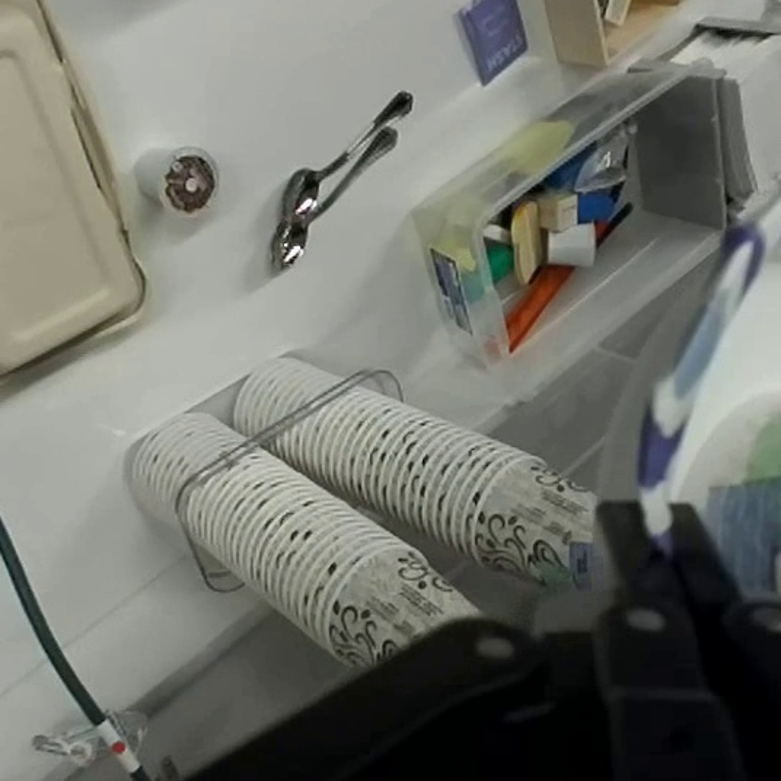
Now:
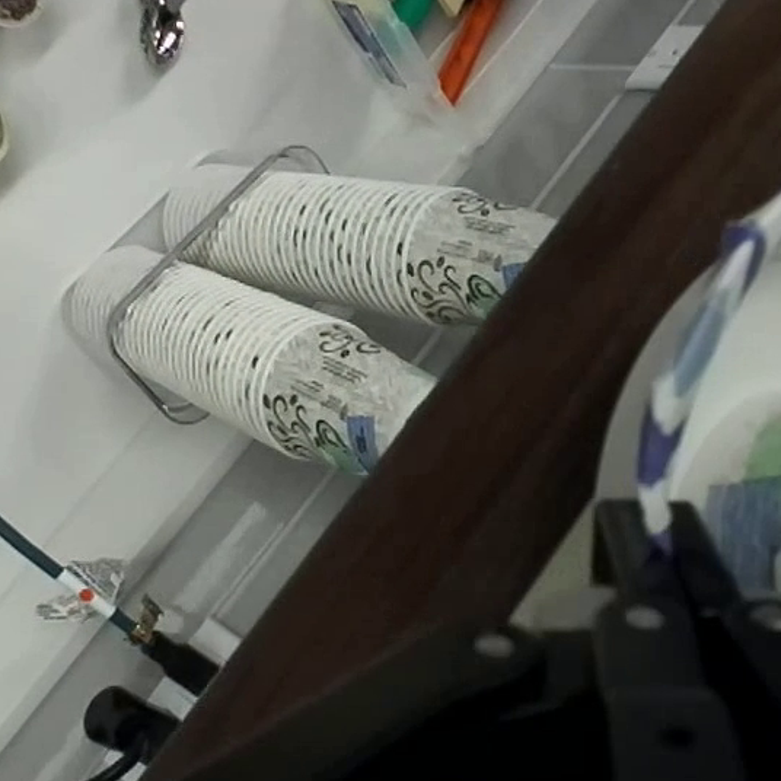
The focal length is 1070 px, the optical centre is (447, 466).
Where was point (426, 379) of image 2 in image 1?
hidden
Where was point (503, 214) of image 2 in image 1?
[577, 495]
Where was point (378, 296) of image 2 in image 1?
[441, 530]
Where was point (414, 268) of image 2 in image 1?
[485, 518]
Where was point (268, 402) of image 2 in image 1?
[338, 609]
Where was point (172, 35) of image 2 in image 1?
[297, 247]
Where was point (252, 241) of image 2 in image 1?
[327, 445]
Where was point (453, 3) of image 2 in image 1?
[526, 273]
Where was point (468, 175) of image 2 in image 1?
[509, 424]
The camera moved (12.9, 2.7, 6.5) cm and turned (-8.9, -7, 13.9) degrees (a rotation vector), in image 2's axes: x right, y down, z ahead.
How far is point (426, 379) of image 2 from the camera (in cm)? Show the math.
Same point in image 1: hidden, so can't triangulate
Estimated depth ≈ 58.8 cm
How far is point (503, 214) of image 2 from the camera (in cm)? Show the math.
Same point in image 1: (577, 495)
Lens distortion: small
Corrected for the turn = (577, 495) rotated by (8.9, 7, -13.9) degrees = (696, 279)
Parallax in x = 696 - 503 = 193 px
Pixels from centre = 696 - 447 = 249 px
Depth = (focal length * move right - pixels from centre * move ahead) / parallax = (1070 * 12.9 - 249 * 6.5) / 193 = (13803 - 1618.5) / 193 = 12184.5 / 193 = 63.1 cm
